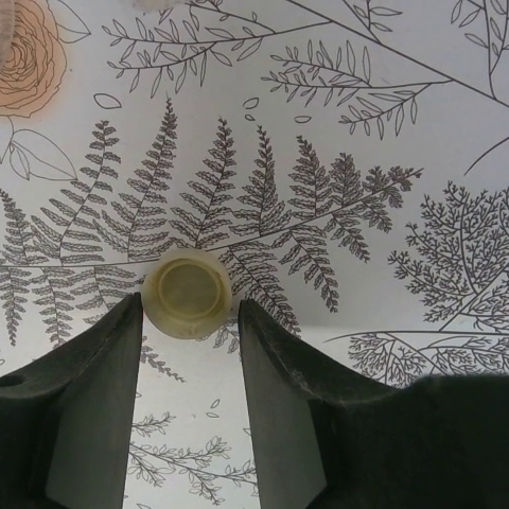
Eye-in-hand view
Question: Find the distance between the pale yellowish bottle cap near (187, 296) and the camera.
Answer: The depth is 146 millimeters.

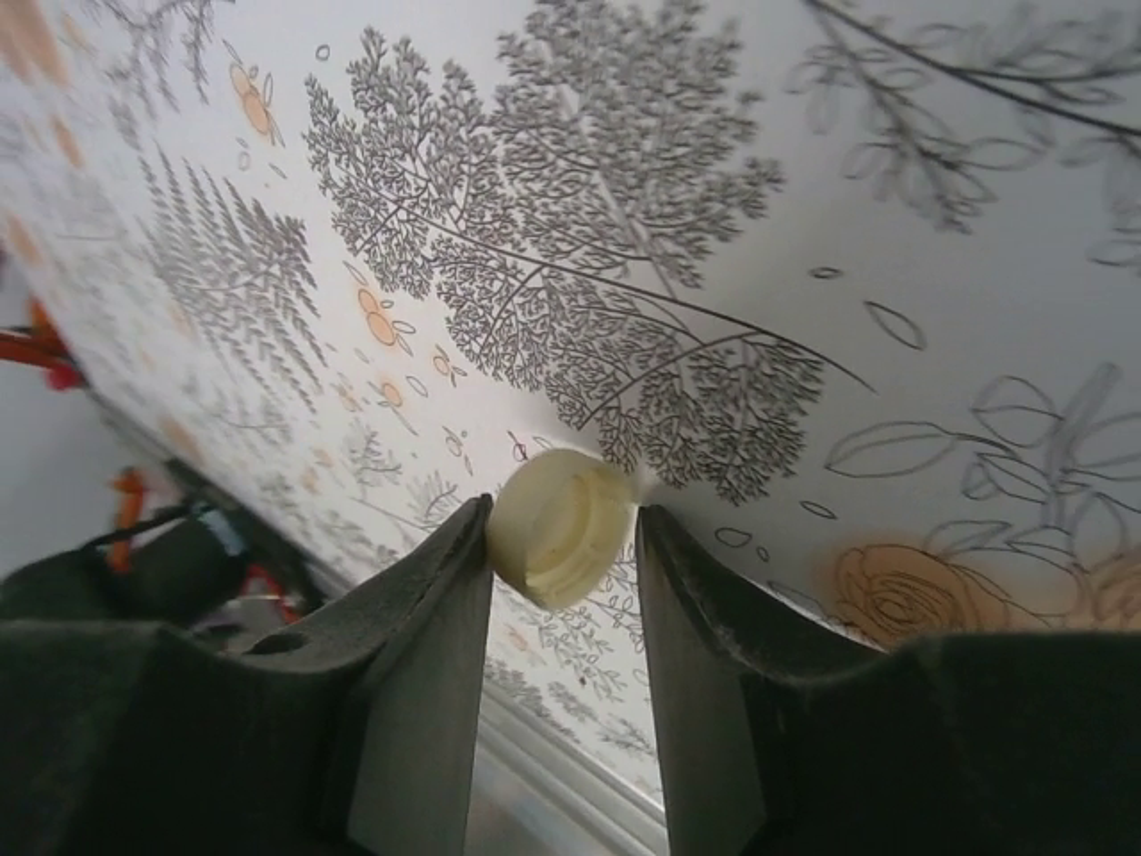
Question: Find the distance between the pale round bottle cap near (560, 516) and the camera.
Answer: The depth is 140 millimeters.

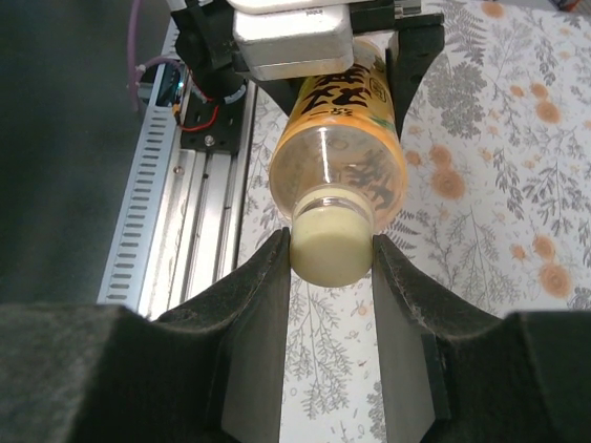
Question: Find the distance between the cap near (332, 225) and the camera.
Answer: The depth is 138 millimeters.

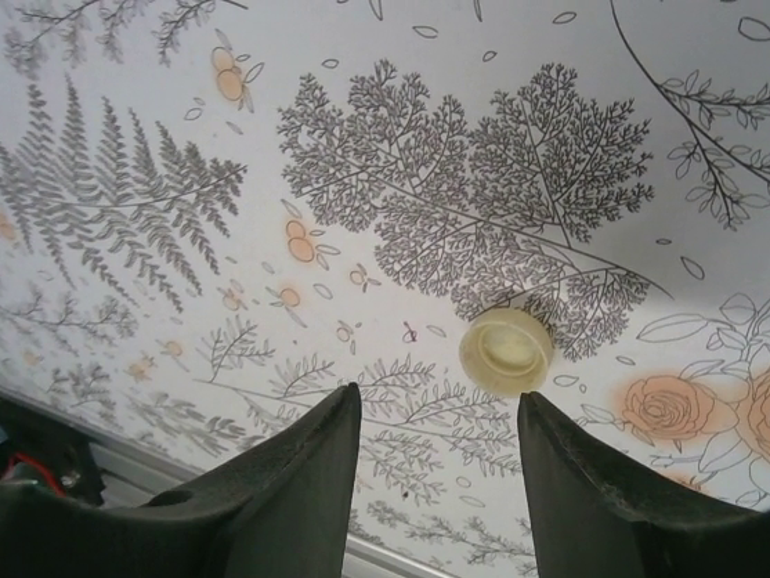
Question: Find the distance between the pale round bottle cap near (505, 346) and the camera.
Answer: The depth is 190 millimeters.

